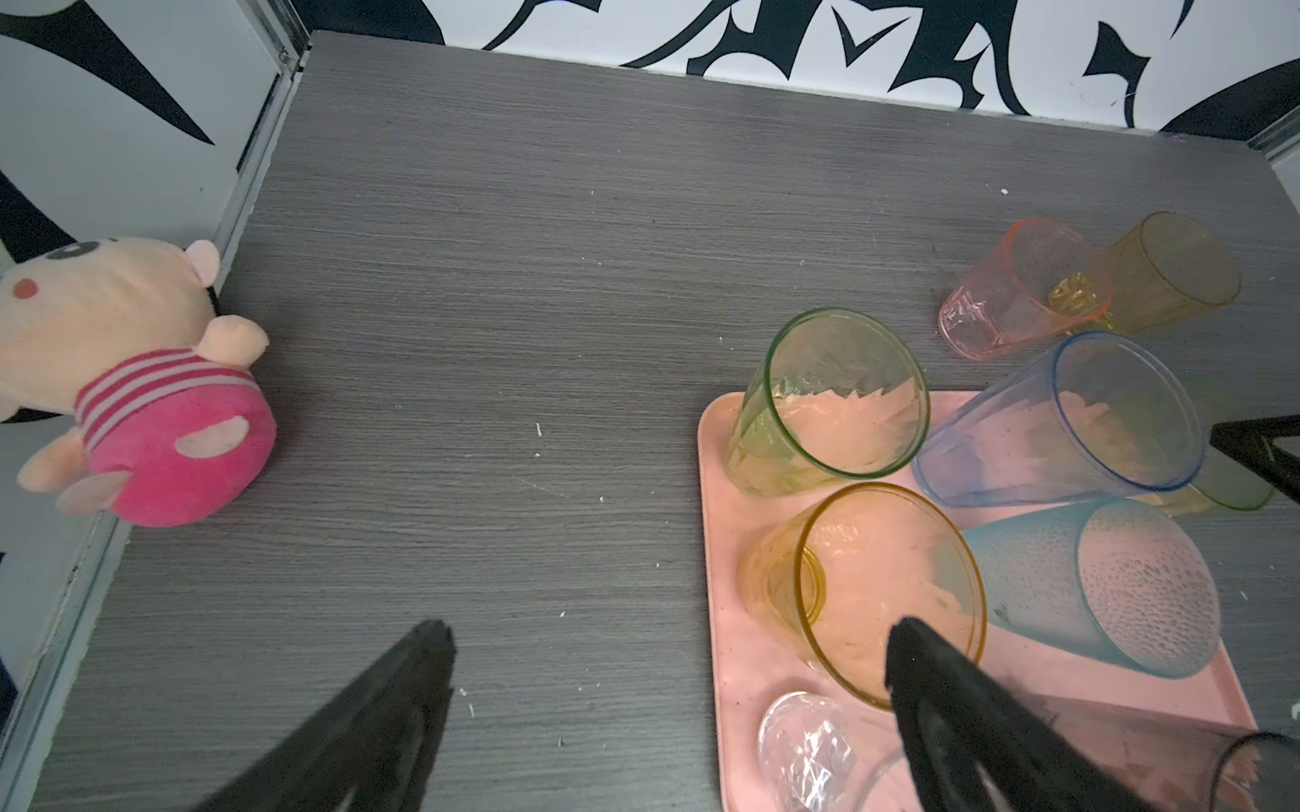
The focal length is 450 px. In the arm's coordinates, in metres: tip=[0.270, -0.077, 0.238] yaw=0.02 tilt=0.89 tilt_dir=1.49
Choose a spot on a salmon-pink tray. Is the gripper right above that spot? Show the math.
Salmon-pink tray: at (760, 672)
Going straight down, the gripper lands at: (619, 621)
Offset right in the image ≈ 0.092 m
Offset up in the image ≈ -0.030 m
Image right, in the arm's axes = (cos(yaw), sin(yaw)) = (cos(0.02), sin(0.02)) = (1.000, 0.020)
Image up, in the arm's axes = (-sin(yaw), cos(yaw)) = (-0.020, 1.000)
Move = offset right × image right + offset up × image up = 0.092 × (1.000, 0.020) + (-0.030) × (-0.020, 1.000) = (0.093, -0.028) m
New position = tip + move = (0.270, -0.077) + (0.093, -0.028) = (0.363, -0.105) m
Length of the move = √(0.093² + (-0.028)²) = 0.097 m
Lined up (within 0.02 m)? 0.097 ≥ 0.02, so no
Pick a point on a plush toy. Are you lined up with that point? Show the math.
Plush toy: at (191, 438)
Going straight down, the gripper lands at: (619, 621)
Offset right in the image ≈ -0.235 m
Offset up in the image ≈ 0.088 m
Image right, in the arm's axes = (cos(yaw), sin(yaw)) = (cos(0.02), sin(0.02)) = (1.000, 0.020)
Image up, in the arm's axes = (-sin(yaw), cos(yaw)) = (-0.020, 1.000)
Move = offset right × image right + offset up × image up = -0.235 × (1.000, 0.020) + 0.088 × (-0.020, 1.000) = (-0.237, 0.083) m
New position = tip + move = (0.270, -0.077) + (-0.237, 0.083) = (0.033, 0.006) m
Length of the move = √((-0.237)² + 0.083²) = 0.251 m
Lined up (within 0.02 m)? 0.251 ≥ 0.02, so no
